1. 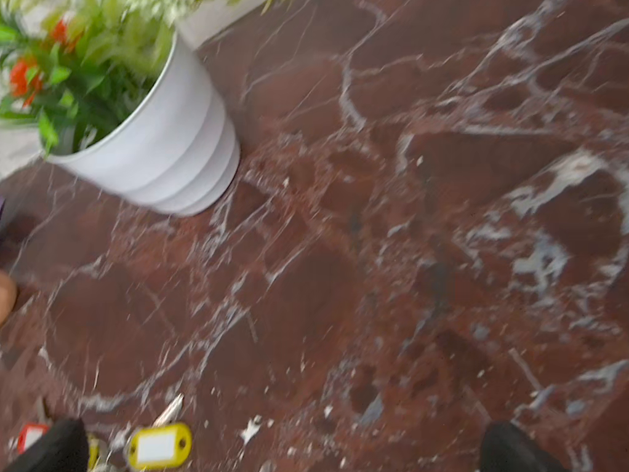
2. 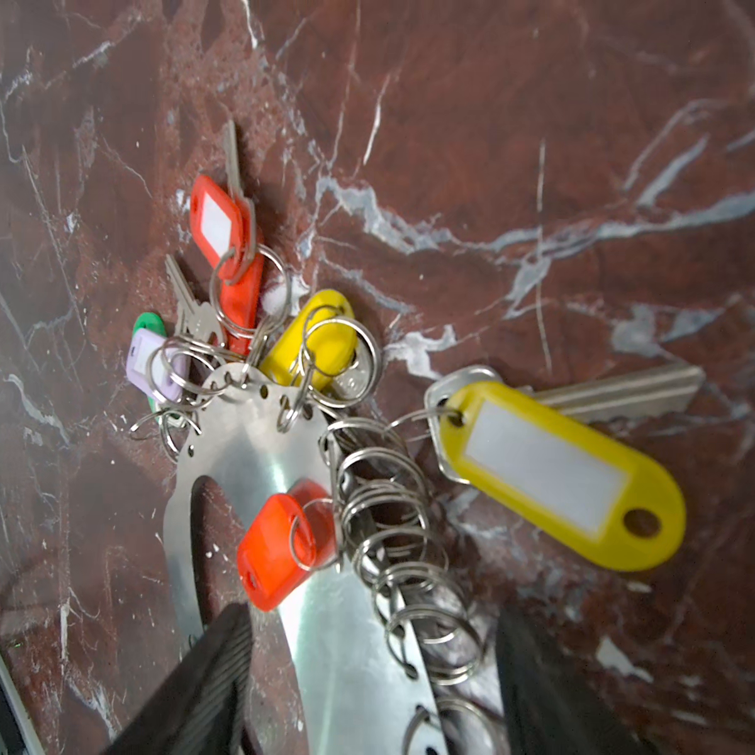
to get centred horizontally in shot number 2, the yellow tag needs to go left.
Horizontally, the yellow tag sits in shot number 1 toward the left.
